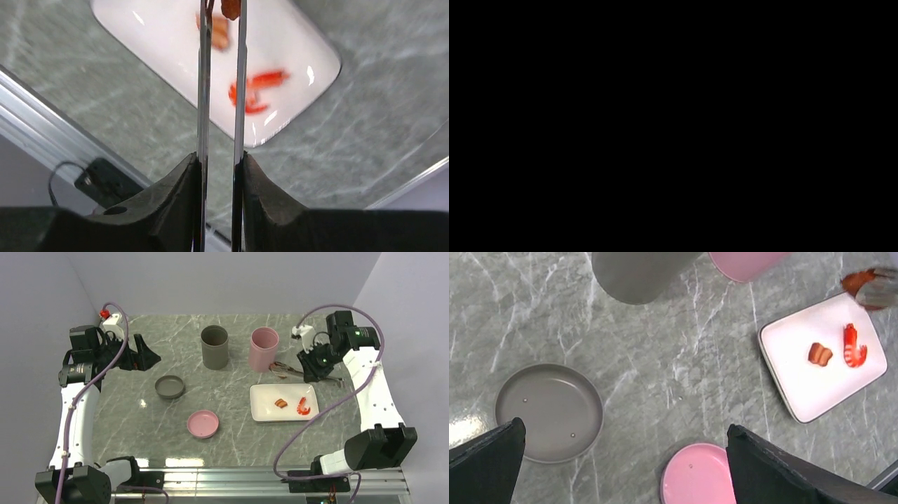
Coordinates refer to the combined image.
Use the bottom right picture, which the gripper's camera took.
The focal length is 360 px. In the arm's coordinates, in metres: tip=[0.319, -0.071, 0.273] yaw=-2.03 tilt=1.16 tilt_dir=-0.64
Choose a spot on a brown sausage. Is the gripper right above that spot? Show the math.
Brown sausage: pixel (854, 282)
Spot straight below the gripper: (544, 457)
Offset right in the picture: about 0.351 m
Offset up in the picture: about 0.222 m
Picture right, in the arm's axes = (cos(yaw), sin(yaw)) = (cos(-2.03), sin(-2.03)) = (-0.443, -0.896)
Picture up, in the arm's axes = (-sin(yaw), cos(yaw)) = (0.896, -0.443)
Move = offset right * picture right + offset up * picture up = 0.351 * (-0.443, -0.896) + 0.222 * (0.896, -0.443) = (0.043, -0.413) m
Target = tip + move = (0.319, -0.071) + (0.043, -0.413) = (0.362, -0.484) m
Length of the move = sqrt(0.043^2 + (-0.413)^2) = 0.415 m
Lined up (within 0.02 m)? 0.415 >= 0.02, so no
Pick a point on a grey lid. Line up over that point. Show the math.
Grey lid: pixel (550, 412)
Spot straight below the gripper: (544, 457)
Offset right in the picture: about 0.004 m
Offset up in the picture: about 0.049 m
Picture right, in the arm's axes = (cos(yaw), sin(yaw)) = (cos(-2.03), sin(-2.03)) = (-0.443, -0.896)
Picture up, in the arm's axes = (-sin(yaw), cos(yaw)) = (0.896, -0.443)
Move = offset right * picture right + offset up * picture up = 0.004 * (-0.443, -0.896) + 0.049 * (0.896, -0.443) = (0.042, -0.025) m
Target = tip + move = (0.319, -0.071) + (0.042, -0.025) = (0.361, -0.096) m
Length of the move = sqrt(0.042^2 + (-0.025)^2) = 0.049 m
Lined up already (within 0.02 m)? 0.049 >= 0.02, so no
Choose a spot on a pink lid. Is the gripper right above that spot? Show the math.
Pink lid: pixel (703, 477)
Spot straight below the gripper: (544, 457)
Offset right in the picture: about 0.198 m
Offset up in the picture: about -0.019 m
Picture right, in the arm's axes = (cos(yaw), sin(yaw)) = (cos(-2.03), sin(-2.03)) = (-0.443, -0.896)
Picture up, in the arm's axes = (-sin(yaw), cos(yaw)) = (0.896, -0.443)
Move = offset right * picture right + offset up * picture up = 0.198 * (-0.443, -0.896) + (-0.019) * (0.896, -0.443) = (-0.105, -0.169) m
Target = tip + move = (0.319, -0.071) + (-0.105, -0.169) = (0.214, -0.240) m
Length of the move = sqrt((-0.105)^2 + (-0.169)^2) = 0.199 m
Lined up (within 0.02 m)? 0.199 >= 0.02, so no
